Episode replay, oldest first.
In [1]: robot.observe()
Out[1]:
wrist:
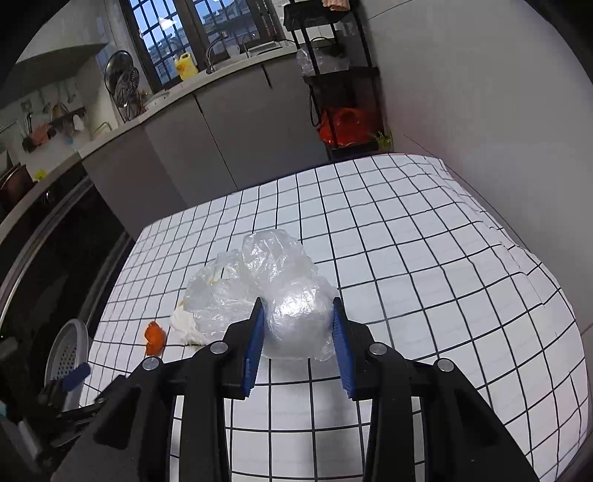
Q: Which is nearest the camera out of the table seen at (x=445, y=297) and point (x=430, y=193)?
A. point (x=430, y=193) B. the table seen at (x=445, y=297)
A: B
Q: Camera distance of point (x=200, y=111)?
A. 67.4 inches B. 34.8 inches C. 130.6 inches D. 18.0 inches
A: B
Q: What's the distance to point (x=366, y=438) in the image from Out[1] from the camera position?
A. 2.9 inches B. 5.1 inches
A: B
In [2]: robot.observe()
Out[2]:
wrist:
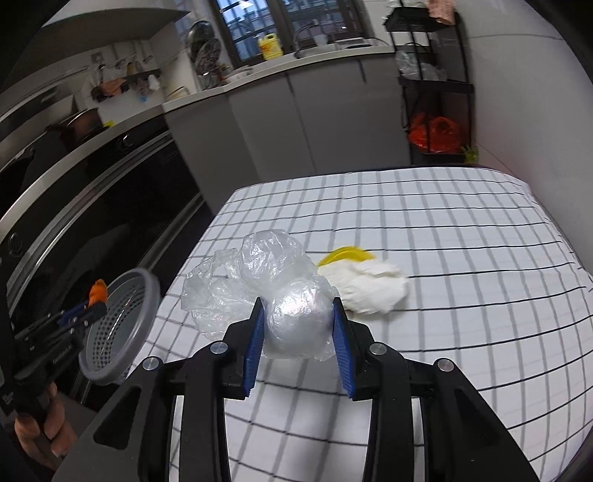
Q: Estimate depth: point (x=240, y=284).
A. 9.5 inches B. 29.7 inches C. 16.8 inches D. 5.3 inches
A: D
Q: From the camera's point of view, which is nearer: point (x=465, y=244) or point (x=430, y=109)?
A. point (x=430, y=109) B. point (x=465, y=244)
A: B
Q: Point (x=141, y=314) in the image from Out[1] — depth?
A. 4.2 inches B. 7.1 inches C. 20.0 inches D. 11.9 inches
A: D
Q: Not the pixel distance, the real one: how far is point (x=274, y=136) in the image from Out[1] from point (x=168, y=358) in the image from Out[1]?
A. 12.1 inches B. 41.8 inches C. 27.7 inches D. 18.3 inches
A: B
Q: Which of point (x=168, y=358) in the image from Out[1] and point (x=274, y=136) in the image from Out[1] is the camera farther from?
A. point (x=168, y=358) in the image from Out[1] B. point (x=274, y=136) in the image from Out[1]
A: B
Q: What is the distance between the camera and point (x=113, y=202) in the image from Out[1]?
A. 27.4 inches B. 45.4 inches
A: A
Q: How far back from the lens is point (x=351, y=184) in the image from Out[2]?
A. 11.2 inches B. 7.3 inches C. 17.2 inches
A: C
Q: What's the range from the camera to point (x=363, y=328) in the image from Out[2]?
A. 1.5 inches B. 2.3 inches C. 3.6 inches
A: C
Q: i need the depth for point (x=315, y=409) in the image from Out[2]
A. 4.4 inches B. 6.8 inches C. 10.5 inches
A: B
